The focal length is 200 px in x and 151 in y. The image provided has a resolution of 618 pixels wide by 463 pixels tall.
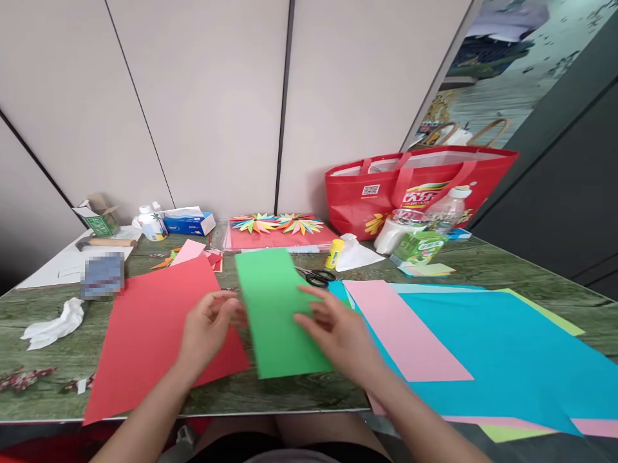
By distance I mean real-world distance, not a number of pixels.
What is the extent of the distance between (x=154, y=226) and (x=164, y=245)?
0.090 meters

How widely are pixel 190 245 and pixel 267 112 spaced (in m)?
0.555

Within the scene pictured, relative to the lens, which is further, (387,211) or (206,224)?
(387,211)

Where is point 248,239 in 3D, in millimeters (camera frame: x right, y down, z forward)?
(-170, 30, 564)

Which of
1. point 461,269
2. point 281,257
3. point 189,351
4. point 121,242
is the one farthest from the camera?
point 461,269

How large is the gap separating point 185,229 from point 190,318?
0.432m

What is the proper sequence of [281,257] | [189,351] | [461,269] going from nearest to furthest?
1. [189,351]
2. [281,257]
3. [461,269]

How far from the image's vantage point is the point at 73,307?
10.18 inches

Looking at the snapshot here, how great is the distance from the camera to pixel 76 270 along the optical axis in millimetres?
351

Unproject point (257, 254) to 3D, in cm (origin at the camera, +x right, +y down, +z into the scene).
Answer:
(-8.1, 5.1, 32.3)

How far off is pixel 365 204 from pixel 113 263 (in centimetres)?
67.5

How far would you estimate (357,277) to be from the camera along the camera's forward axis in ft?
1.694

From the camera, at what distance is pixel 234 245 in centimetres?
53.2

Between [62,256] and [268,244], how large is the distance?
0.560 m

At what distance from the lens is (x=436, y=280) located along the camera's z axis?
54.5 cm

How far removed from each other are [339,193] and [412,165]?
0.299 metres

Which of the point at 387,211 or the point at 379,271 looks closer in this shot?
the point at 379,271

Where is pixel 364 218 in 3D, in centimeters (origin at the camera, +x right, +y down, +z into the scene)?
(14.1, -4.4, 62.6)

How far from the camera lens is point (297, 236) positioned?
23.90 inches

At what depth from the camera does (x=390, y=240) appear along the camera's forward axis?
1.887 feet

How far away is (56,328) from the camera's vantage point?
0.232m

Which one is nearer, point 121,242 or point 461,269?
point 121,242

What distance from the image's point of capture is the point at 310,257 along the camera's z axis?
56.0 cm
